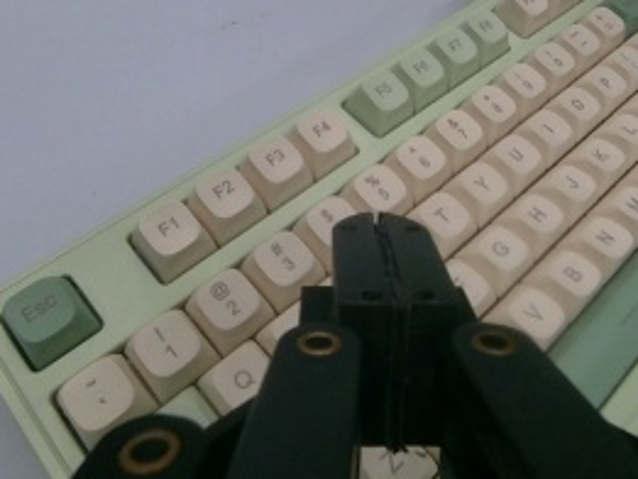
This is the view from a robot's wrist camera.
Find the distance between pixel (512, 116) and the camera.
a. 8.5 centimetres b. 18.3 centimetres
b
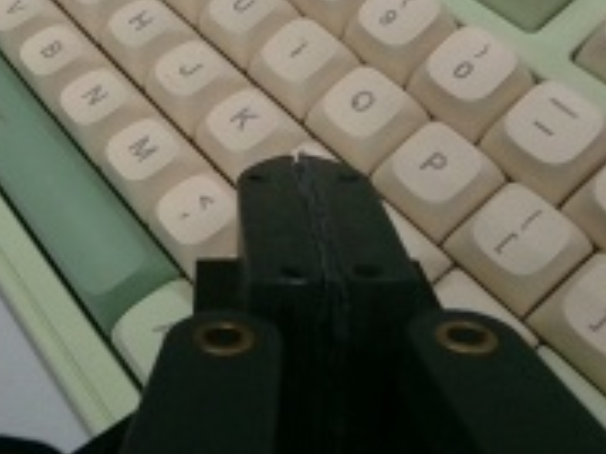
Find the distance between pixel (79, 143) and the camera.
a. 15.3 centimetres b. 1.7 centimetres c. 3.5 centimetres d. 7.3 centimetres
a
